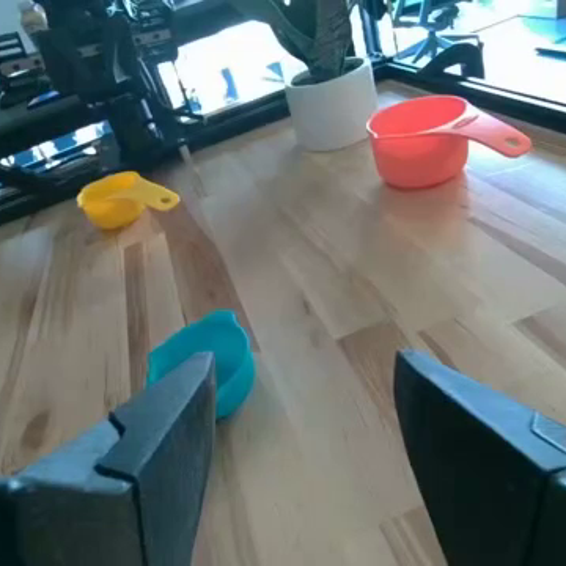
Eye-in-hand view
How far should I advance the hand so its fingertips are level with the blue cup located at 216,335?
About 17.8 cm.
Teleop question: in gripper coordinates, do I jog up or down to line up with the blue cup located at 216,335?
Shift down.
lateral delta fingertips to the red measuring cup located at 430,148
Estimate: 12.1 cm right.
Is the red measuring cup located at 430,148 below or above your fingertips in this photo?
The red measuring cup located at 430,148 appears above the fingertips in the photo.
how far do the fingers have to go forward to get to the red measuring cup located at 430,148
32.5 cm along the approach axis.
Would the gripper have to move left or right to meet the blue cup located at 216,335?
That's left.
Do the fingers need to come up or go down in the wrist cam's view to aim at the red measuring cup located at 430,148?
Up, as the camera sees it.
